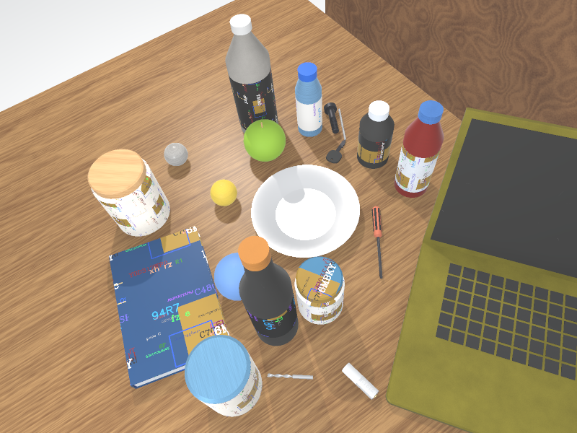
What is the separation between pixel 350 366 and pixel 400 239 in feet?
0.684

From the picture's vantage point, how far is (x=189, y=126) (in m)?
0.830

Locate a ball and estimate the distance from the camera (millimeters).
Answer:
[223,193], 701 millimeters

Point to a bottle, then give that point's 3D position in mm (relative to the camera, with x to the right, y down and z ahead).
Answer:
[249,74], at (-58, -214, 680)

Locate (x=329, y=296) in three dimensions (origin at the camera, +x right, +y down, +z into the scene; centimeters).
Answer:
(5.0, 9.7, 54.3)

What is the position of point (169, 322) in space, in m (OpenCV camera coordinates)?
(-0.164, 0.146, 0.618)

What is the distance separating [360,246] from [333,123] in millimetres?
237

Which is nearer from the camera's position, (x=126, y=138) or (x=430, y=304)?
(x=430, y=304)

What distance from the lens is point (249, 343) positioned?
0.616 meters

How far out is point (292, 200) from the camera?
2.381 ft

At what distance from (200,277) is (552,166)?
18.69 inches

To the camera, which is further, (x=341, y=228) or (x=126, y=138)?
(x=126, y=138)

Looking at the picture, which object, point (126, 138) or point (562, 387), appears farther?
point (126, 138)

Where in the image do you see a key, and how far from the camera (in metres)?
(335, 154), 0.768 metres

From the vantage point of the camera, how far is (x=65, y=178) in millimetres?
789

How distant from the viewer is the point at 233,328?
0.628m

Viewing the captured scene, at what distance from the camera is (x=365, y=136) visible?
0.694 metres

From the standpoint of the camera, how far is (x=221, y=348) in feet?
1.656

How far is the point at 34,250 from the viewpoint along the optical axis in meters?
0.718

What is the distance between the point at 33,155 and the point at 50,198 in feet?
0.373
